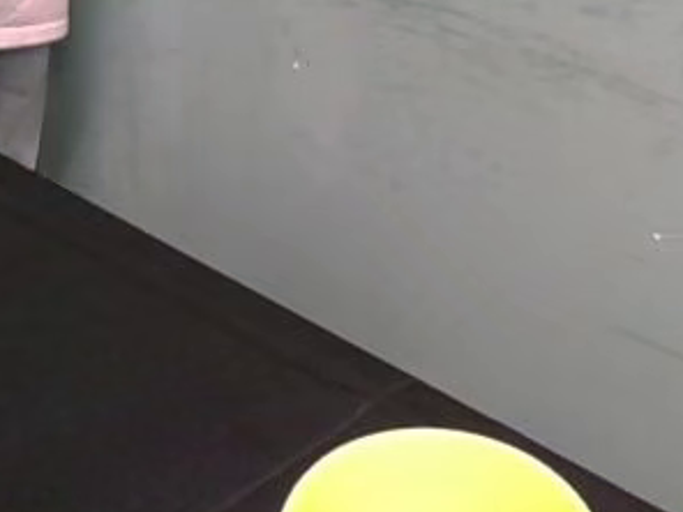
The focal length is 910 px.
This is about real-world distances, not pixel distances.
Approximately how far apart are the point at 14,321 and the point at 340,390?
206 mm

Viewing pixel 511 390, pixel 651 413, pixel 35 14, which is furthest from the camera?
pixel 35 14

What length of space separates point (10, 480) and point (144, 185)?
0.745m

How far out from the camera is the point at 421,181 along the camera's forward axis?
2.822ft

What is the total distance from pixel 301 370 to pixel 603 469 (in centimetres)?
37.7

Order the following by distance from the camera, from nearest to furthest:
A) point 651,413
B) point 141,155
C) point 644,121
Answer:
1. point 644,121
2. point 651,413
3. point 141,155

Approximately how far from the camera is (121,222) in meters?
0.712

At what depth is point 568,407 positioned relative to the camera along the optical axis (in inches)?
31.85

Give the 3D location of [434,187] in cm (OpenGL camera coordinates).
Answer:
(8.7, 6.3, -85.2)

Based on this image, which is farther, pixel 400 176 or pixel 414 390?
pixel 400 176

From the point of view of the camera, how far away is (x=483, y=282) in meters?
0.840

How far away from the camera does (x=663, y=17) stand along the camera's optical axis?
677 mm

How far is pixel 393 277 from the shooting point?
912 mm

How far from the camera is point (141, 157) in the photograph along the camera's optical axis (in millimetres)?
1143

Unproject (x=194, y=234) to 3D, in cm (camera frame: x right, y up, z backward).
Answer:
(-17.6, 2.5, -110.9)

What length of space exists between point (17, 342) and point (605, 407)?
493mm

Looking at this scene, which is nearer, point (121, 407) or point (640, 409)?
point (121, 407)

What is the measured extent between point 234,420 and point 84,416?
8.1cm

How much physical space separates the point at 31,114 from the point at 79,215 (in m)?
0.439

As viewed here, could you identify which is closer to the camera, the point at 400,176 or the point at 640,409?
the point at 640,409

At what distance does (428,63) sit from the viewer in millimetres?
824

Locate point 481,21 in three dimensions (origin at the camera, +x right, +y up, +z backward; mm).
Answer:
(119, 197, -781)

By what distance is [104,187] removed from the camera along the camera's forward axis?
1213 mm
